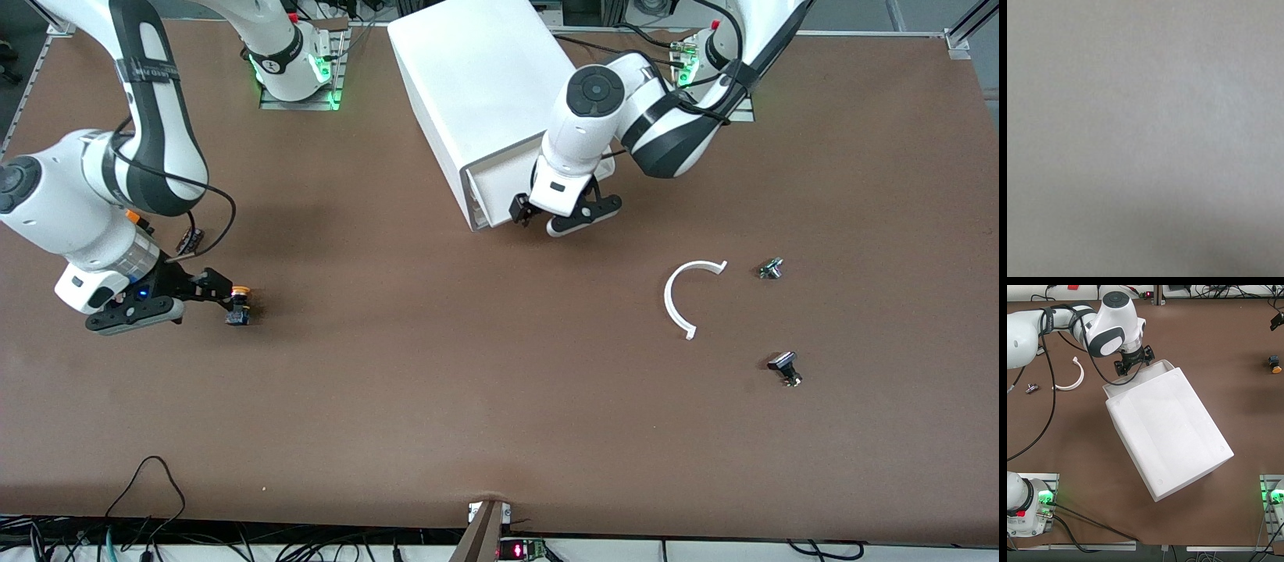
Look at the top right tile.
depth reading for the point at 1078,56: 36 centimeters
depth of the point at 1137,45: 36 centimeters
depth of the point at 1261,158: 34 centimeters
